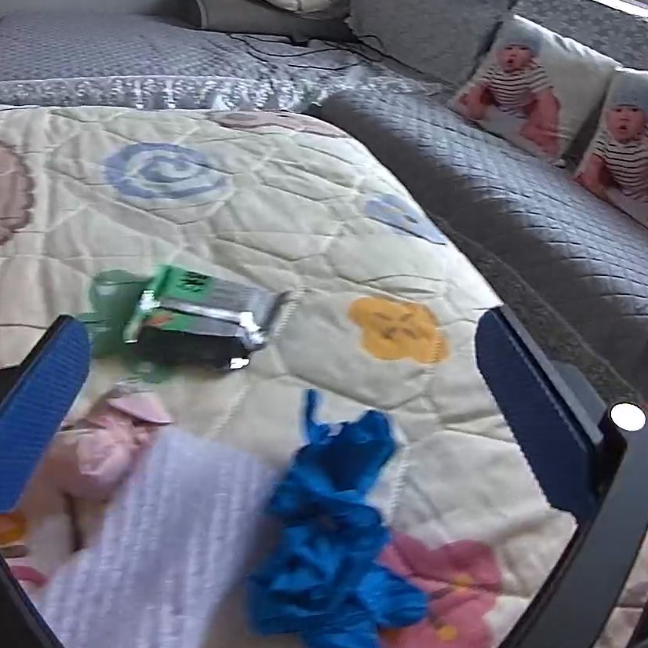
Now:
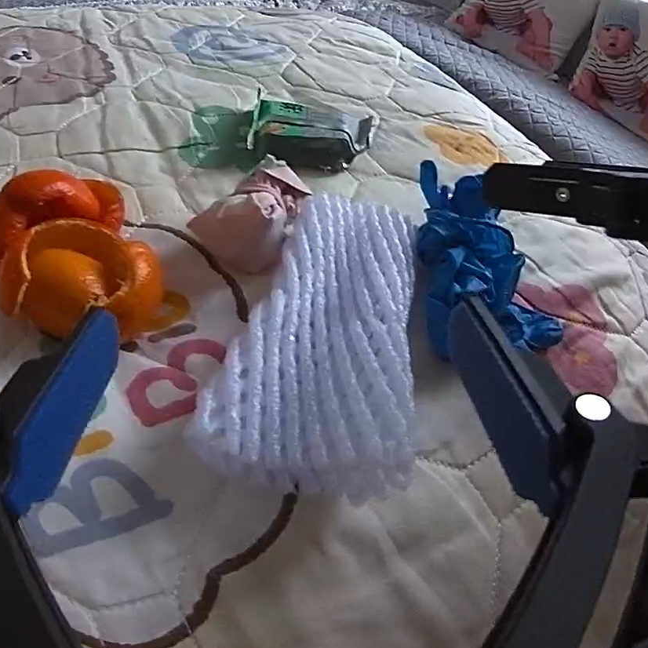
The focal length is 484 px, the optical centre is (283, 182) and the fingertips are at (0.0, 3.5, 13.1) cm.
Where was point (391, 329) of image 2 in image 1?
[185, 622]
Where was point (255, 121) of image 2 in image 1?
[148, 301]
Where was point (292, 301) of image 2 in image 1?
[95, 568]
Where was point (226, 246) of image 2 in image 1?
[61, 479]
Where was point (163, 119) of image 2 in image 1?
[59, 286]
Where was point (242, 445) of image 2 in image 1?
out of view
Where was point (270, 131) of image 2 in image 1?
[154, 322]
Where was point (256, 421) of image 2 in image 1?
out of view
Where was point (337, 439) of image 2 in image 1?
out of view
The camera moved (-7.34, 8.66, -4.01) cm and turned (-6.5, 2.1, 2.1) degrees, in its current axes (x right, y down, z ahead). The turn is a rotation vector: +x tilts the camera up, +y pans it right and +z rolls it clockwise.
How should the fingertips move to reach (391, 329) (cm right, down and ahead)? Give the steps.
Same point in image 1: (185, 622)
Lens distortion: too large to triangulate
Depth ≈ 17.0 cm
Right of the camera ≈ 4.0 cm
Down from the camera ≈ 5.4 cm
Offset = (right, down, depth) - fingertips = (4.0, 5.4, 17.0) - (0.0, 3.5, 13.1) = (4.0, 1.9, 3.9) cm
Between the fingers? no
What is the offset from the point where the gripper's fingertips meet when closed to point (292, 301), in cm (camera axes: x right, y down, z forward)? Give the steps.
Same point in image 1: (95, 568)
Lens distortion: too large to triangulate
Depth ≈ 18.0 cm
Right of the camera = (x - centre x) · depth / focal length = (292 - 283) · 18.0 / 484 = 0.3 cm
Down from the camera = (y - centre y) · depth / focal length = (301 - 182) · 18.0 / 484 = 4.4 cm
Offset = (right, down, depth) - fingertips = (0.3, 4.4, 18.0) - (0.0, 3.5, 13.1) = (0.3, 0.9, 4.9) cm
Between the fingers? no
